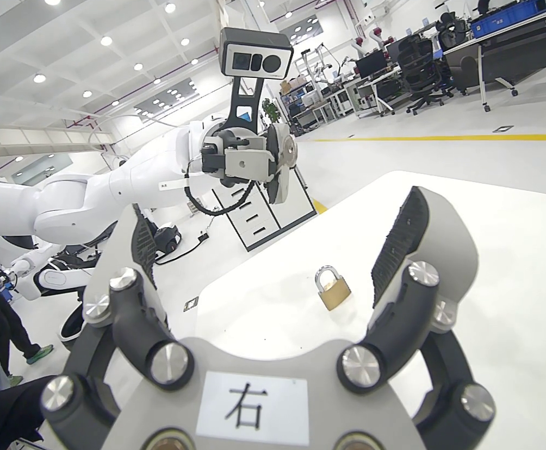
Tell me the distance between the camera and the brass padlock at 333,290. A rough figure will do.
~0.4 m.
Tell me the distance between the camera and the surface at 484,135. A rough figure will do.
~2.3 m.
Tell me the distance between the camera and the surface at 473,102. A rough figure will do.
~3.1 m.
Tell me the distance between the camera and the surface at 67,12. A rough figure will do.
~3.0 m.
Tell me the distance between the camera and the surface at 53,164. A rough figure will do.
~5.5 m.
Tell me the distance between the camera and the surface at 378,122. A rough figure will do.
~4.6 m.
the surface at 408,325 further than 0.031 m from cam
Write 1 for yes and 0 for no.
1
